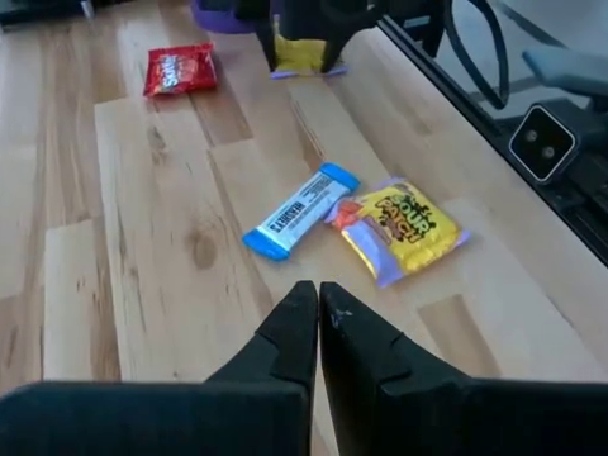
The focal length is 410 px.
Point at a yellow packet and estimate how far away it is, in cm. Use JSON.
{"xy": [399, 232], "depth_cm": 27.7}
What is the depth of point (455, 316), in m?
0.253
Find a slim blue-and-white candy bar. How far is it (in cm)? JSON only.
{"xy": [278, 233], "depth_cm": 28.4}
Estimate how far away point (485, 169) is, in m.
0.323
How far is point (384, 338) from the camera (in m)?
0.071
